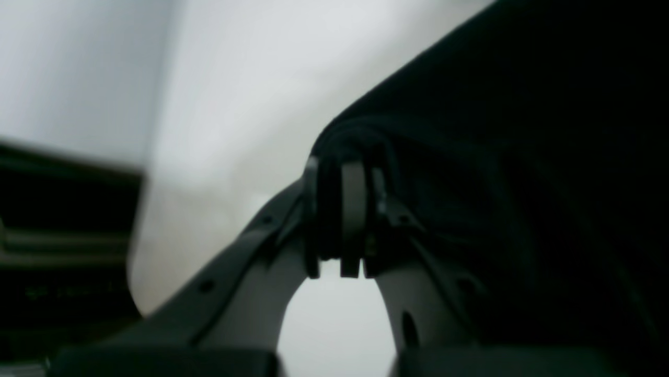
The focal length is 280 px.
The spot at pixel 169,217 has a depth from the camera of 31.9 centimeters.
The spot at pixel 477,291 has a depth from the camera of 6.1 centimeters.
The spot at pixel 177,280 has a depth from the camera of 30.2 centimeters.
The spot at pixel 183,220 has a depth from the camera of 30.7 centimeters.
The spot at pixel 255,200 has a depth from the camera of 26.1 centimeters.
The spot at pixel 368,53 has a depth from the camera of 22.4 centimeters.
